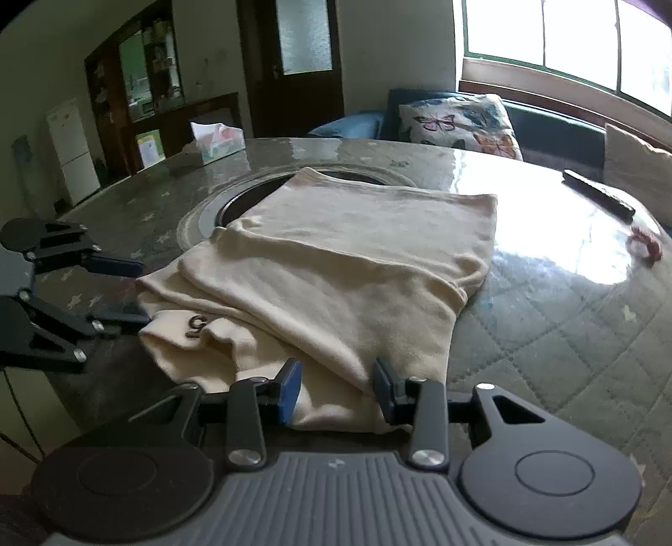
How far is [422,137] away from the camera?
1.38 meters

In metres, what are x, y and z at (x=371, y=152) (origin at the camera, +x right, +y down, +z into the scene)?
(0.068, -0.267, 0.555)

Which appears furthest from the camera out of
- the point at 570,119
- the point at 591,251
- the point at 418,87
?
the point at 418,87

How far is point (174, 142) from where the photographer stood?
268.5 centimetres

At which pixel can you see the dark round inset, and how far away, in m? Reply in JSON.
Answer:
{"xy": [235, 206], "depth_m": 0.409}

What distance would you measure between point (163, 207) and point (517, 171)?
0.61 metres

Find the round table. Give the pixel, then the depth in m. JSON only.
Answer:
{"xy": [567, 336], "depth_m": 0.188}

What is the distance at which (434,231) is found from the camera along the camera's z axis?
30.0 cm

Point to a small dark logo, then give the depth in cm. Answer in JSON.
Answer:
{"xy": [195, 325], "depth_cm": 20.5}

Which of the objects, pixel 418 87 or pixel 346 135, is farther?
pixel 418 87

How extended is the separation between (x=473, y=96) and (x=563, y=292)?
1680 millimetres

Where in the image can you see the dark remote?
[598, 195]

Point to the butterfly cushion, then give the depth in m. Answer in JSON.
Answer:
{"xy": [460, 122], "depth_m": 1.337}

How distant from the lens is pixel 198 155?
581 millimetres

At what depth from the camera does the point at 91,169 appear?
2.96 meters

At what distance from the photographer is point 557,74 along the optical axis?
1531mm

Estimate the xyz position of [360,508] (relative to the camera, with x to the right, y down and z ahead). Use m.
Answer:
(0.004, 0.037, 0.044)

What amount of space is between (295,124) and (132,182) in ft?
6.65

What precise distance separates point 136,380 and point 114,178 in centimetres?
485.9

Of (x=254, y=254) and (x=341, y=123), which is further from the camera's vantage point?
(x=341, y=123)

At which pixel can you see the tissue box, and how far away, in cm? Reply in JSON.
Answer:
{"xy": [216, 141], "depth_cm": 59.0}

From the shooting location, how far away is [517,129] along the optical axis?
1.39m

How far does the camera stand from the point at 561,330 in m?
0.19
